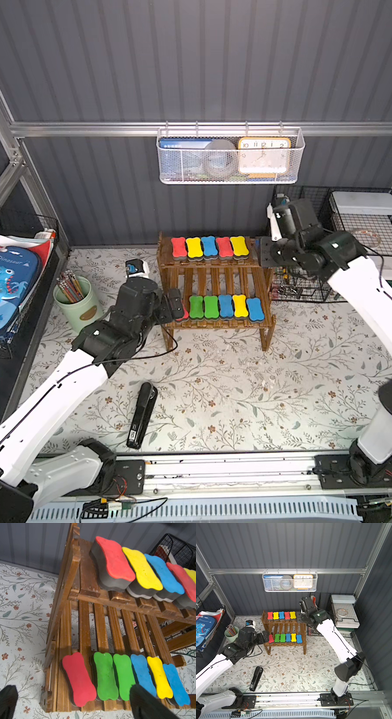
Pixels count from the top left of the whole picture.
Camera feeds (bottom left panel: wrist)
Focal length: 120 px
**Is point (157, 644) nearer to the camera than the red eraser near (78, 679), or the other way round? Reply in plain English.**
Looking at the red eraser near (78, 679) and point (157, 644), the camera sits closer to the red eraser near (78, 679).

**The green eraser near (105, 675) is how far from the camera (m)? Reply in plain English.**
The camera sees the green eraser near (105, 675) at a depth of 0.203 m.

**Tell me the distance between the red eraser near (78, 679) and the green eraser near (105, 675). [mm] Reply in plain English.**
The estimated distance from the green eraser near (105, 675) to the red eraser near (78, 679) is 48 mm.

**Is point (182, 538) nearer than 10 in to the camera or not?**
No

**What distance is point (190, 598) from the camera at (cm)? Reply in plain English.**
Point (190, 598) is at a depth of 18.3 cm.

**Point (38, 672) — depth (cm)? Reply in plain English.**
The distance between the lens and point (38, 672) is 29.5 cm.

